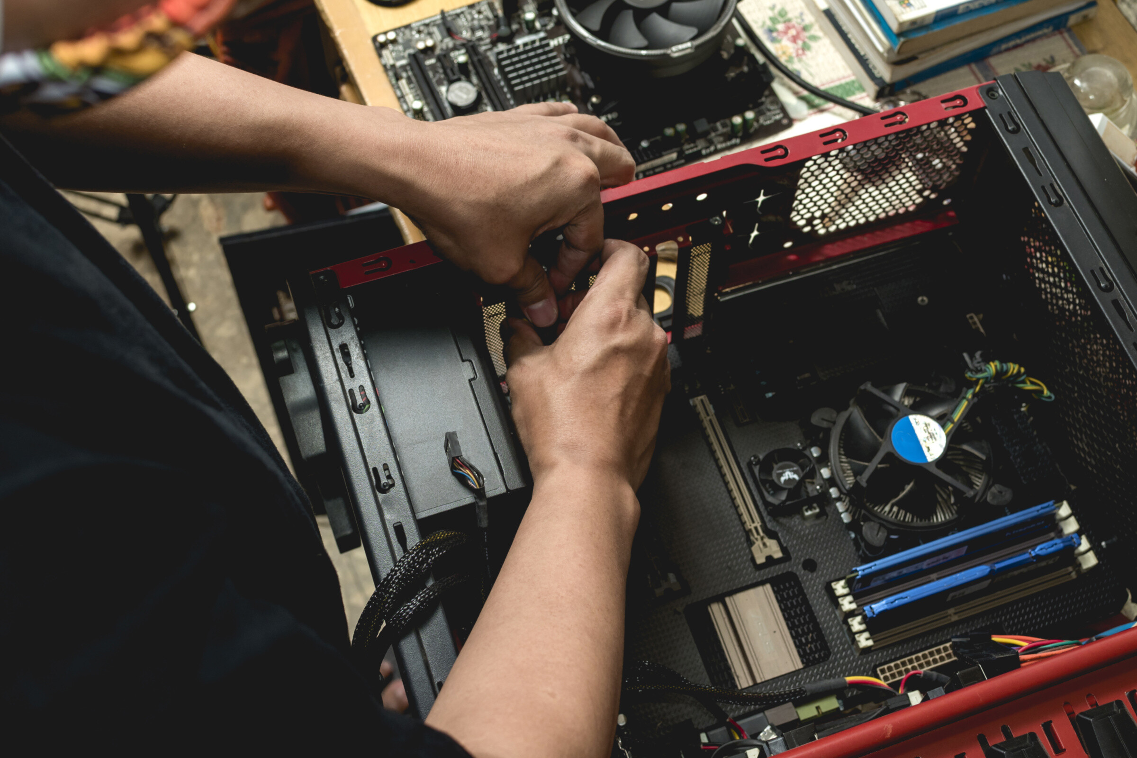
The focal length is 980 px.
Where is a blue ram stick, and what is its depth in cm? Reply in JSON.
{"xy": [958, 548], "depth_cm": 55.1}
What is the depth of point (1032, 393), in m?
0.592
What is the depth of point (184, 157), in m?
0.465
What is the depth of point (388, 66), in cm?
79.5
